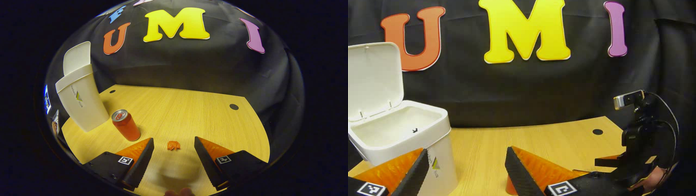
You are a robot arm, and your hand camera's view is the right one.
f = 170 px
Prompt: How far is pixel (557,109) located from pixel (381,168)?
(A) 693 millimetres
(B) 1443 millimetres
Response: A

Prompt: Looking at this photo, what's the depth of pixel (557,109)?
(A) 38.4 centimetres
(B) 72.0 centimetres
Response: B

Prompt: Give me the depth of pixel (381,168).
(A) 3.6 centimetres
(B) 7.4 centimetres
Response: B

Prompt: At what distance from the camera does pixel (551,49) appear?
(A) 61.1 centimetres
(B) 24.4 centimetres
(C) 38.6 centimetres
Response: A

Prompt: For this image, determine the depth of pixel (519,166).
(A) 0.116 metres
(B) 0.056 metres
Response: A

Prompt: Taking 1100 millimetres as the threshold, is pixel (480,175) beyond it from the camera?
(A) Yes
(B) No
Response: B

